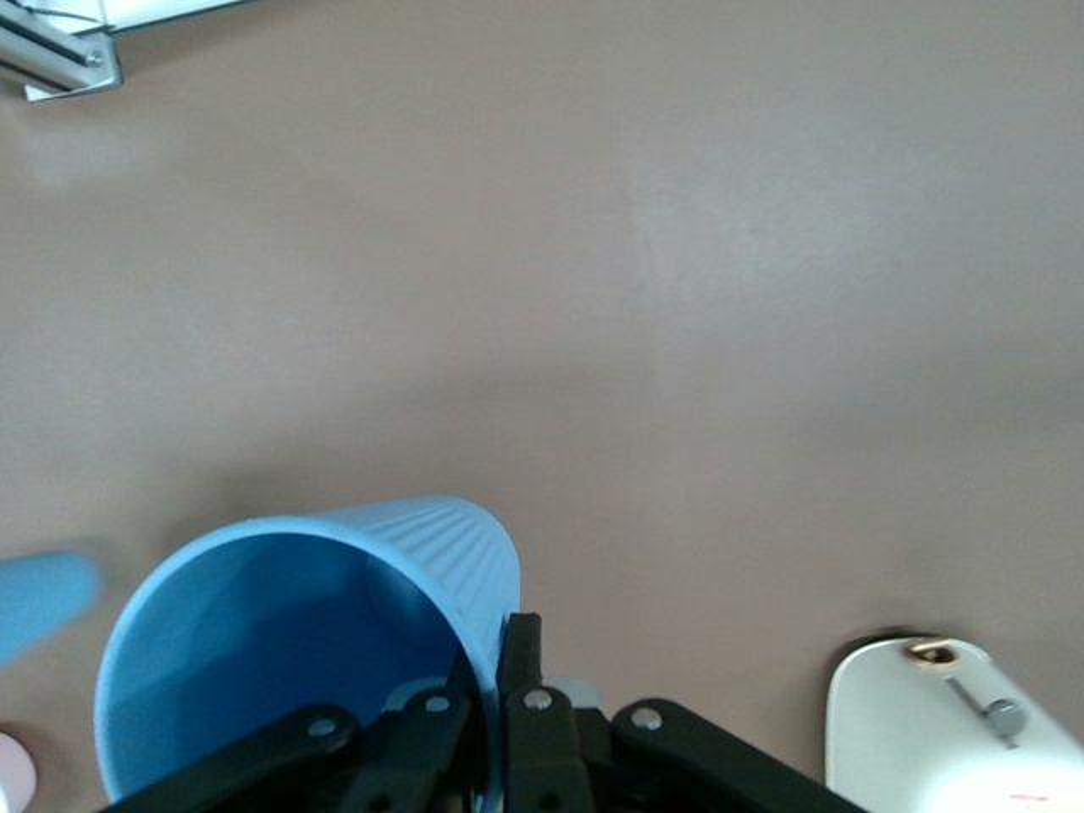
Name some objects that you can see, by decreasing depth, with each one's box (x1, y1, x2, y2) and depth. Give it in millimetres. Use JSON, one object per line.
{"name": "silver metal bracket", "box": [0, 0, 122, 100], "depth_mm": 498}
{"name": "white metal device", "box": [827, 637, 1084, 813], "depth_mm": 455}

